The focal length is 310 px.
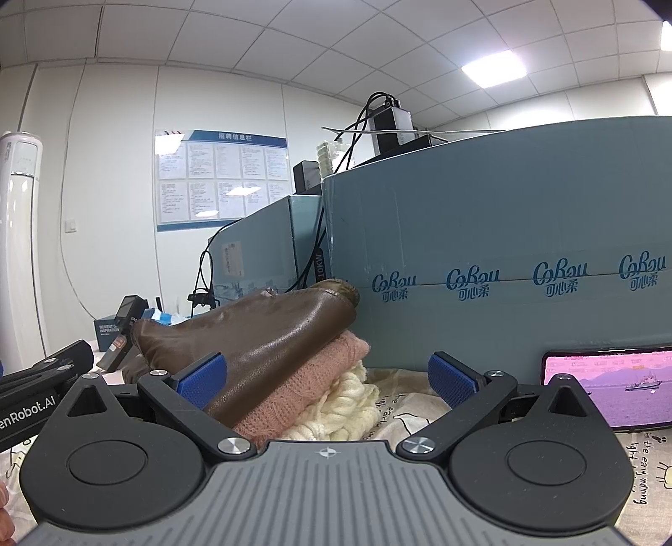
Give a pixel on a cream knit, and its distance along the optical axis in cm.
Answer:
(345, 408), 23.7 cm

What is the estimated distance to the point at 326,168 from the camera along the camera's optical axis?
18.45 inches

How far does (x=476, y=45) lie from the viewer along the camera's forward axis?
1.954 metres

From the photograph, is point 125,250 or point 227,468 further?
point 125,250

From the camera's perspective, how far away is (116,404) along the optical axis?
64 mm

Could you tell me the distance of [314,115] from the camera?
285.1 cm

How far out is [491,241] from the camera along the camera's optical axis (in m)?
0.253

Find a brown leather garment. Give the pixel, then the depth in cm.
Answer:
[269, 336], 23.0 cm

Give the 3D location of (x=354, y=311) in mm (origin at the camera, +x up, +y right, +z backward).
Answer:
(-29, 25, -281)

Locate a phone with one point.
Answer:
(609, 387)

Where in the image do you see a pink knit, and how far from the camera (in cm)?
(311, 387), 22.7 cm

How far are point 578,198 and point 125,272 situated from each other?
231.1cm

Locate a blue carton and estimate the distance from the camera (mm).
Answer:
(504,235), 244 mm

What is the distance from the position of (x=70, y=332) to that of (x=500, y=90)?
467.0cm

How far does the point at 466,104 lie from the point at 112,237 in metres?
4.003

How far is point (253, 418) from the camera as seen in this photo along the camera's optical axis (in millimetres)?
192

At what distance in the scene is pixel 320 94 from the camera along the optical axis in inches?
114.32

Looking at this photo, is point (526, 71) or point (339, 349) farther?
point (526, 71)

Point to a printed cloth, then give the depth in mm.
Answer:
[403,403], 284 mm

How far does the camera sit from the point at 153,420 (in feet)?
0.260

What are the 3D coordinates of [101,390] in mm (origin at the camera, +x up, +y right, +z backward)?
(-32, -65, -69)

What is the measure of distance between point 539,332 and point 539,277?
0.050 meters

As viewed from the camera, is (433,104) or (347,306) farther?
(433,104)
